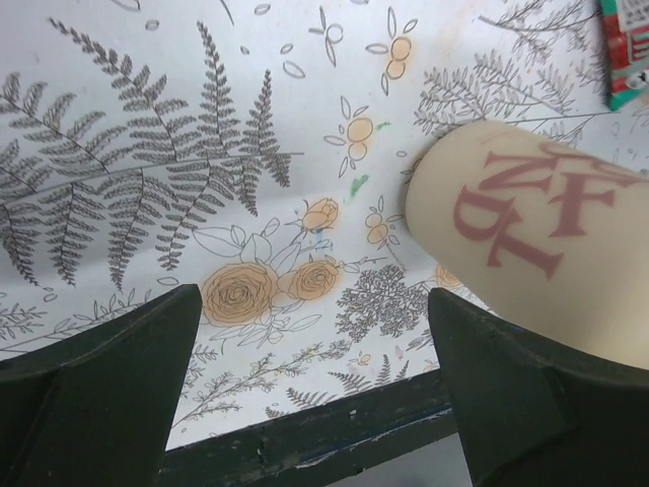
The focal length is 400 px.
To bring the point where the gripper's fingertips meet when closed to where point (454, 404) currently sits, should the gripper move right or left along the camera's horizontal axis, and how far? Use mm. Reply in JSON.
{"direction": "right", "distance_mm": 44}

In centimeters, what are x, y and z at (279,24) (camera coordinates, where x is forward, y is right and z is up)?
(14.2, -1.3, 8.0)

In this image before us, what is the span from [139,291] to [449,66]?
0.173 meters

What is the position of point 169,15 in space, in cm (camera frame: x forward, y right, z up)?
(12.8, -4.8, 7.5)

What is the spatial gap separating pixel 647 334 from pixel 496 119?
129mm

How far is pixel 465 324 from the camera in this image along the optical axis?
0.367 feet

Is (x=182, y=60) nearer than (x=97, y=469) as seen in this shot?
No

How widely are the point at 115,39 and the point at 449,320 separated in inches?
5.46

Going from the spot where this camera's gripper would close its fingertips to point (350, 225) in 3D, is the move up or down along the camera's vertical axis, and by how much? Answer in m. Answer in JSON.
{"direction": "up", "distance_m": 0.029}

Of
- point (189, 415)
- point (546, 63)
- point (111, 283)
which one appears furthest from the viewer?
point (189, 415)

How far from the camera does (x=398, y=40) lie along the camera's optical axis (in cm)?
16.3

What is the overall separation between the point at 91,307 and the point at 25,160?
0.068m

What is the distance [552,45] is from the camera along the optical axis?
19.6cm

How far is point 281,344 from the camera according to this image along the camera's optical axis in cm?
23.3

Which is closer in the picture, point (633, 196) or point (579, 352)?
point (579, 352)

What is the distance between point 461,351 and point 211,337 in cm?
13.6

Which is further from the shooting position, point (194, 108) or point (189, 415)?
point (189, 415)

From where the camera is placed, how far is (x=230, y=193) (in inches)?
6.68

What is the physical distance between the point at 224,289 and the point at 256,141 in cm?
7.5

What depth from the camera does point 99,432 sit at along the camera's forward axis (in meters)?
0.082

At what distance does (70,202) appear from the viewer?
0.146m

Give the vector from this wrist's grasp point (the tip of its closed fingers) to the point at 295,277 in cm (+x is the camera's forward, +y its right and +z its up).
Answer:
(6.0, -1.0, 0.2)

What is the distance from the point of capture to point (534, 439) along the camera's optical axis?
3.02 inches

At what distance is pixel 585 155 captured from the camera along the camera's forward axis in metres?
0.158

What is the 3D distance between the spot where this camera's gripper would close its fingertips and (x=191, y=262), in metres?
0.064

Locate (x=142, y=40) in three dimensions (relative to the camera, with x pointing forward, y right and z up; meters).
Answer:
(0.128, -0.057, 0.068)

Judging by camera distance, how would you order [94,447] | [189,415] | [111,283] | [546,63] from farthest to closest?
[189,415] → [546,63] → [111,283] → [94,447]
